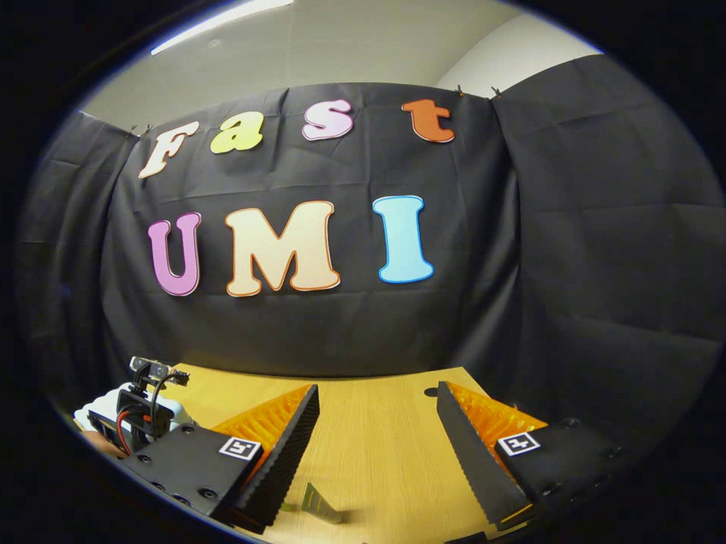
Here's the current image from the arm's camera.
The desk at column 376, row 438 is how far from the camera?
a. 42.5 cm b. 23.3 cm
a
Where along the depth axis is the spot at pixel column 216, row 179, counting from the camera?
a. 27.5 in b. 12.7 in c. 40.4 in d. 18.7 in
a
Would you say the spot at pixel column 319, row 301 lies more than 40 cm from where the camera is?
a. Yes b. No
a
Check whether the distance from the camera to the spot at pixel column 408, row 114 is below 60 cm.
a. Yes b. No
b
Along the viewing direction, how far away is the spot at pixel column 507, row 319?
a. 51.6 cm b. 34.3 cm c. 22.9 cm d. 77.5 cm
d
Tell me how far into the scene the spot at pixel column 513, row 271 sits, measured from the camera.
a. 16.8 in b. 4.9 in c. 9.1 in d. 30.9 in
d
